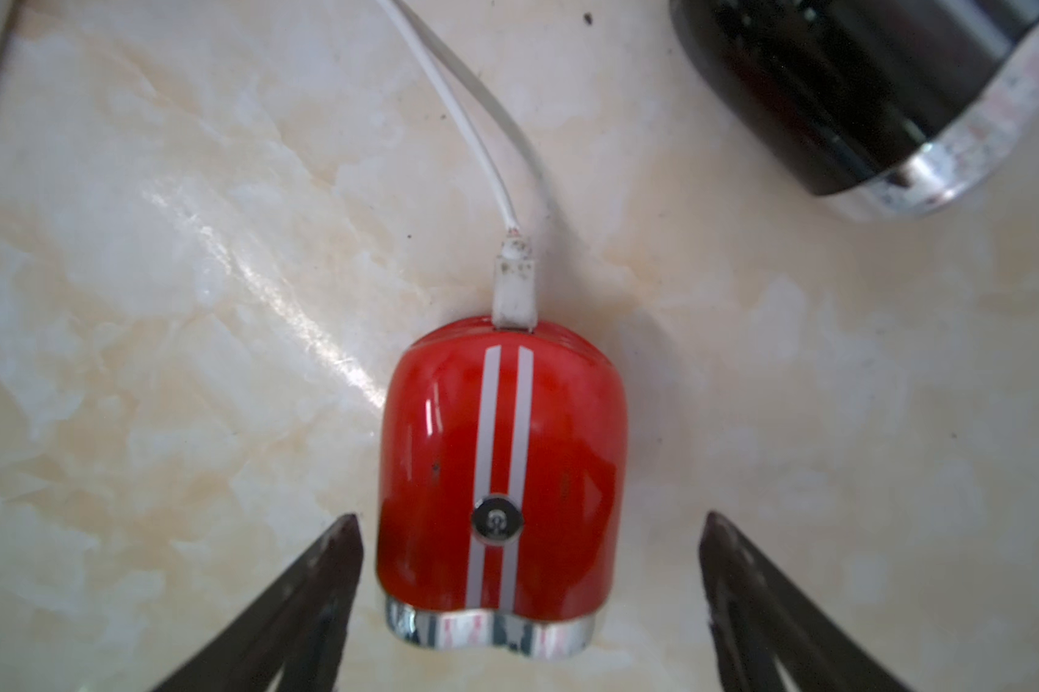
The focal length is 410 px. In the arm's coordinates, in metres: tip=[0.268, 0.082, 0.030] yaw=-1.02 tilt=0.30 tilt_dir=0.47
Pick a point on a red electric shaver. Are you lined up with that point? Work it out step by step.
Red electric shaver: at (502, 467)
Going straight down, the gripper lands at: (532, 544)
Error right in the picture ≈ -0.007 m
Error up in the picture ≈ 0.025 m
Picture right, in the arm's axes = (cos(yaw), sin(yaw)) = (cos(-1.02), sin(-1.02)) = (0.523, -0.852)
Picture up, in the arm's axes = (-sin(yaw), cos(yaw)) = (0.852, 0.523)
Move = error right × picture right + error up × picture up = -0.007 × (0.523, -0.852) + 0.025 × (0.852, 0.523) = (0.018, 0.019) m
Target = tip + move = (0.268, 0.082) + (0.018, 0.019) = (0.286, 0.101) m
Distance to move = √(0.018² + 0.019²) = 0.026 m
Lined up (within 0.02 m)? 0.026 ≥ 0.02, so no
